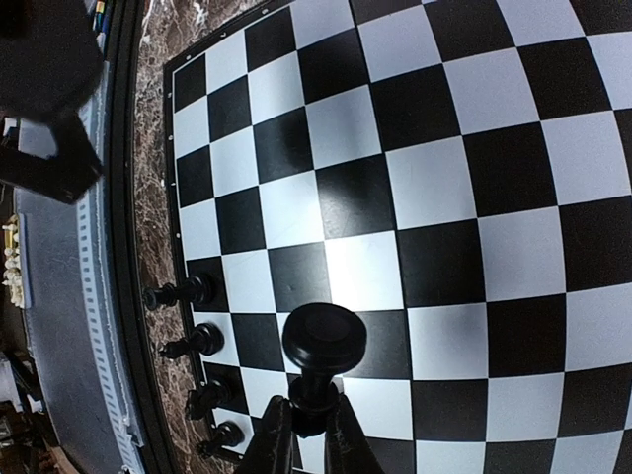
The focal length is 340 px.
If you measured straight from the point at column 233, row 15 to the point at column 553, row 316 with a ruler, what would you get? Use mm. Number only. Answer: 246
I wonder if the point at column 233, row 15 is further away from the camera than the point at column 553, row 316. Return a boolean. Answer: True
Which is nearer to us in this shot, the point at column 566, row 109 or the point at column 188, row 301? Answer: point at column 566, row 109
